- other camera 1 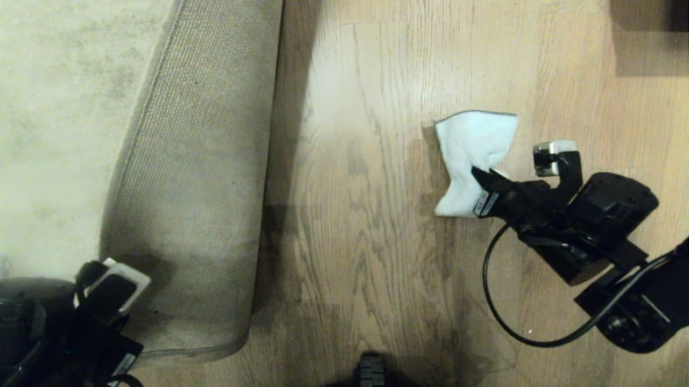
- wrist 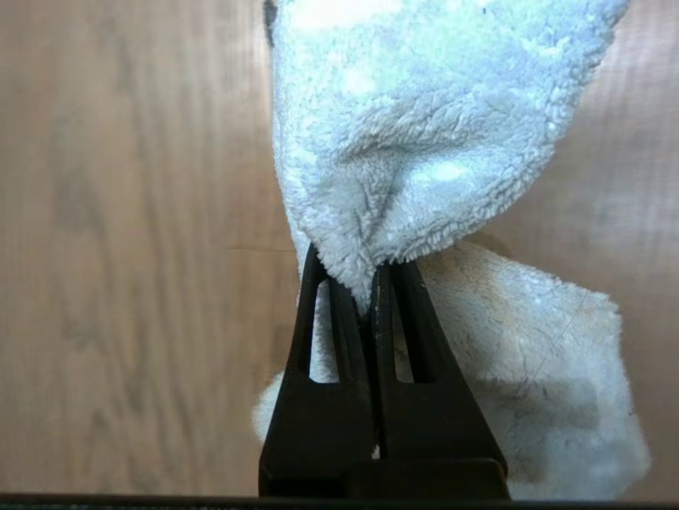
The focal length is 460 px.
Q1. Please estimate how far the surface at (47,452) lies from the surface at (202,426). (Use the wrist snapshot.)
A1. They're about 147 mm apart.

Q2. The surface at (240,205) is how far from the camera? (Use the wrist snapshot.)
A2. Close to 226 mm.

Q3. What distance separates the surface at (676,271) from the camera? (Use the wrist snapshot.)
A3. It's about 178 mm away.

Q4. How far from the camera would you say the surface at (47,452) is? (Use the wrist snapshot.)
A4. Roughly 318 mm.

